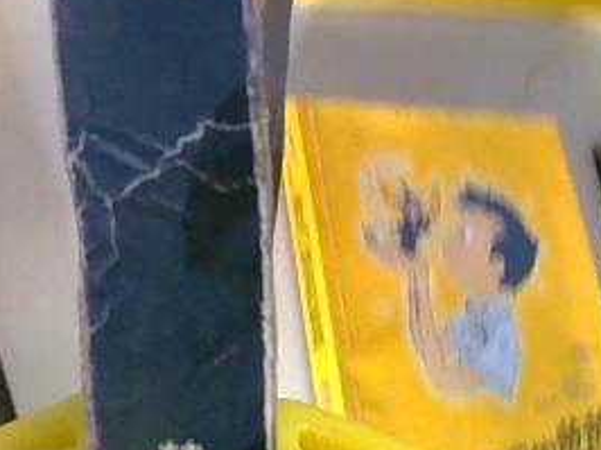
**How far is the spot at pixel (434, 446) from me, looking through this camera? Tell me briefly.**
Somewhere near 0.347 meters.

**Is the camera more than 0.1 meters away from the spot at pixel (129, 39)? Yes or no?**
No

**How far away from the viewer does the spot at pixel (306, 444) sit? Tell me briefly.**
Its depth is about 0.084 meters.

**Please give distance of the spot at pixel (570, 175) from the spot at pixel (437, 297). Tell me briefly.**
Around 0.143 meters, point to point.

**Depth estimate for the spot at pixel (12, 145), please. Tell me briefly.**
Roughly 0.296 meters.

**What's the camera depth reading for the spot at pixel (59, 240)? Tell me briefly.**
Close to 0.297 meters.

